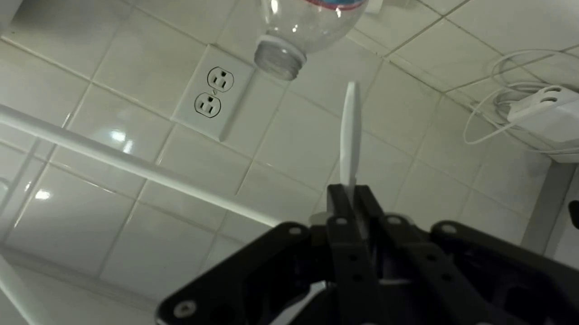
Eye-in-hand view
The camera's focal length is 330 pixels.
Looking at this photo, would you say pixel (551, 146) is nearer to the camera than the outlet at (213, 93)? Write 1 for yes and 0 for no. 0
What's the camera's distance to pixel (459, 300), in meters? 0.08 meters.
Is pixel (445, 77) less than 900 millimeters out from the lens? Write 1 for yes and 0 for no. 1
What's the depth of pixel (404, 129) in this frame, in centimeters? 50 centimeters.
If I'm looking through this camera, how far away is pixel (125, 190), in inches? 17 inches.
